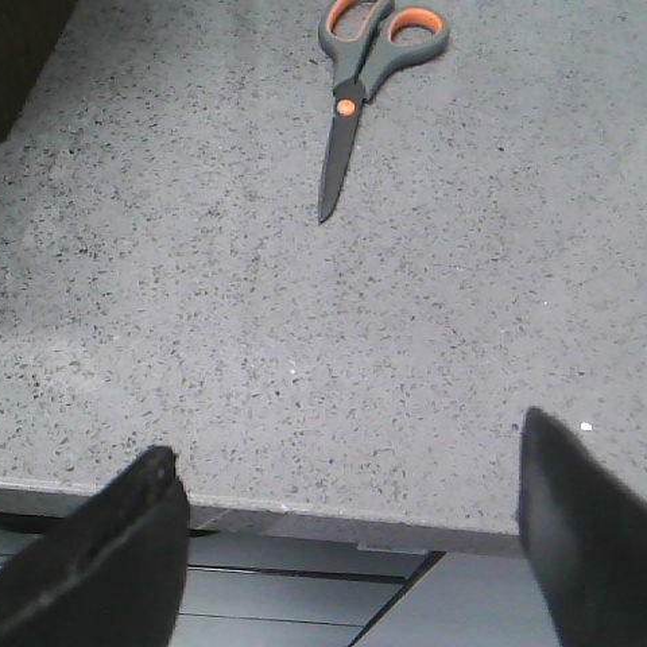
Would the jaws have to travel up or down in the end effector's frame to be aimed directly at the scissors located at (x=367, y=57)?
up

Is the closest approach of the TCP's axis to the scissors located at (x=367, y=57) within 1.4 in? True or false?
false

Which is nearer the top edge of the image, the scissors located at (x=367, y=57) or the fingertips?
the scissors located at (x=367, y=57)

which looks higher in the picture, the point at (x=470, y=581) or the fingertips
the fingertips

